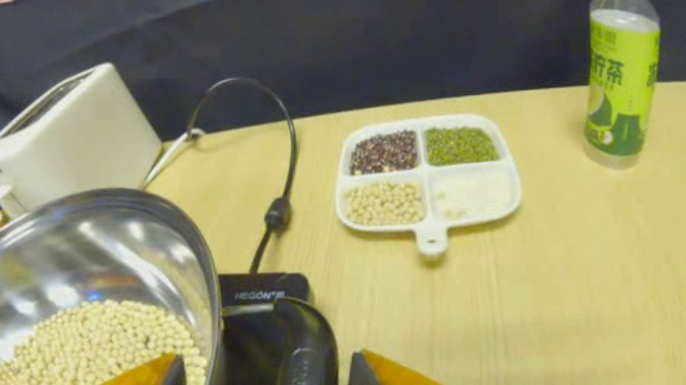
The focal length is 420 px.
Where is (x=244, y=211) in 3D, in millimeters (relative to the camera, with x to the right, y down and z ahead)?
(-96, 21, 397)

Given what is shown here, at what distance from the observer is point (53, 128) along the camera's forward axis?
1.064 feet

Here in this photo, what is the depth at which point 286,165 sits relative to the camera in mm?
447

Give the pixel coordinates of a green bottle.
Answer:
(622, 63)

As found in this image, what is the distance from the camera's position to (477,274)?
28.7cm

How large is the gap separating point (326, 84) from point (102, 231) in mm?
447

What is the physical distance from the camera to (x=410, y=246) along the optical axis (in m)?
0.322

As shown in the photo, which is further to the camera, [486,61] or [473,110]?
[486,61]

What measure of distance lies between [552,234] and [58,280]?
0.379 m

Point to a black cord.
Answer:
(279,215)

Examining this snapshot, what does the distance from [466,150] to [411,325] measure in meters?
0.198

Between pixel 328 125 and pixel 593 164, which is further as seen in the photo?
pixel 328 125

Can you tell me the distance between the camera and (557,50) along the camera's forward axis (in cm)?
54.7

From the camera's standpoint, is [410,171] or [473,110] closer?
[410,171]

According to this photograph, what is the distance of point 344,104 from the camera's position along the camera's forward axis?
24.99 inches

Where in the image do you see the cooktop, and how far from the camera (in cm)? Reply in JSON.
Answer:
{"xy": [261, 291], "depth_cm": 23.5}

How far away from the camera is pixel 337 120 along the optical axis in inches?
19.94

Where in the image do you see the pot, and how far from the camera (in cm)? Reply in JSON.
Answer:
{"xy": [54, 269], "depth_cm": 24.8}

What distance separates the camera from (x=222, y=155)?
0.498 meters

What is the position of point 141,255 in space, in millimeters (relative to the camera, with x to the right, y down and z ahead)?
(-129, 47, 242)

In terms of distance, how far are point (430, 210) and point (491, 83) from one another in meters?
0.377
